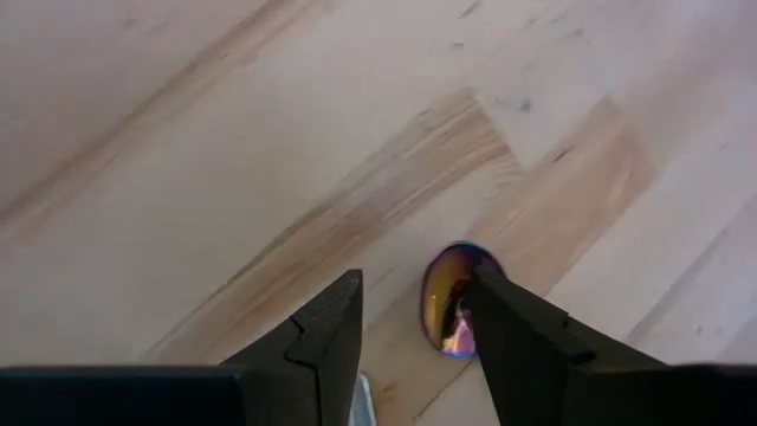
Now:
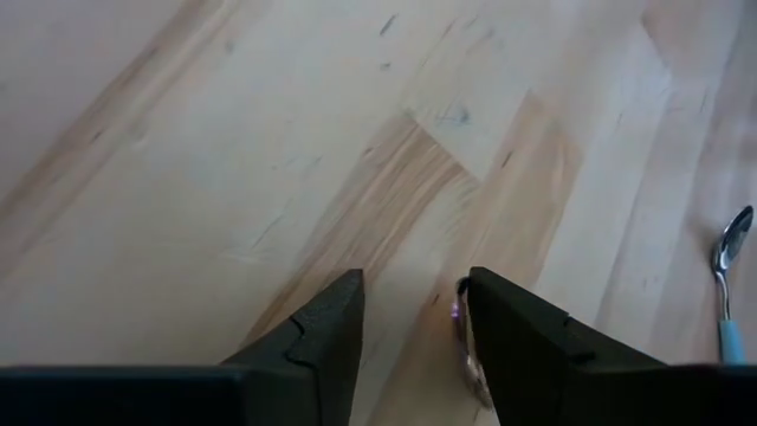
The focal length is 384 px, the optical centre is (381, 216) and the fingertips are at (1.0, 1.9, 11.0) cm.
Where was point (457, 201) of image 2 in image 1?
[496, 179]
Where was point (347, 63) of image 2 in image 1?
[422, 37]
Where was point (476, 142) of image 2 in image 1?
[531, 131]
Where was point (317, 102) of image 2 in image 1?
[388, 64]
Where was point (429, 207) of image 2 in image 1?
[468, 176]
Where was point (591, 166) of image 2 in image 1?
[665, 186]
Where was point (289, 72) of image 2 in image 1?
[371, 37]
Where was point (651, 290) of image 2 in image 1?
[707, 340]
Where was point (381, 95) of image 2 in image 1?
[447, 69]
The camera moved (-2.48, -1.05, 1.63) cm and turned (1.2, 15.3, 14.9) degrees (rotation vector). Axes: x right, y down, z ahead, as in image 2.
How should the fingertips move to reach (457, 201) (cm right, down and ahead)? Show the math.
Same point in image 1: (496, 179)
Lens distortion: small
With the camera's turn undone = (496, 179) rotated by (-1.2, -15.3, -14.9) degrees = (380, 174)
Parallax in x = 380 - 457 = -77 px
Pixels from centre = 380 - 381 = -1 px
Depth = (focal length * move right - pixels from centre * move ahead) / parallax = (384 * (-2.48) - (-1) * 1.63) / (-77) = (-952.32 - (-1.63)) / (-77) = -950.69 / (-77) = 12.3 cm
Right of the camera = (x - centre x) * depth / focal length = (457 - 381) * 12.3 / 384 = 2.4 cm
Down from the camera = (y - centre y) * depth / focal length = (201 - 216) * 12.3 / 384 = -0.5 cm
From the fingertips = (right, down, depth) - fingertips = (2.4, -0.5, 12.3) - (1.0, 1.9, 11.0) = (1.4, -2.4, 1.3) cm
Between the fingers? no
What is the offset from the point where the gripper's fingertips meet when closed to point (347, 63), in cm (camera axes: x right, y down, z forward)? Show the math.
Same point in image 1: (422, 37)
Lens distortion: small
With the camera's turn undone = (422, 37) rotated by (-1.2, -15.3, -14.9) degrees = (273, 51)
Parallax in x = 273 - 347 = -74 px
Pixels from centre = 273 - 381 = -108 px
Depth = (focal length * move right - pixels from centre * move ahead) / parallax = (384 * (-2.48) - (-108) * 1.63) / (-74) = (-952.32 - (-176.04)) / (-74) = -776.28 / (-74) = 10.5 cm
Right of the camera = (x - centre x) * depth / focal length = (347 - 381) * 10.5 / 384 = -0.9 cm
Down from the camera = (y - centre y) * depth / focal length = (63 - 216) * 10.5 / 384 = -4.2 cm
From the fingertips = (right, down, depth) - fingertips = (-0.9, -4.2, 10.5) - (1.0, 1.9, 11.0) = (-1.9, -6.1, -0.5) cm
Between the fingers? no
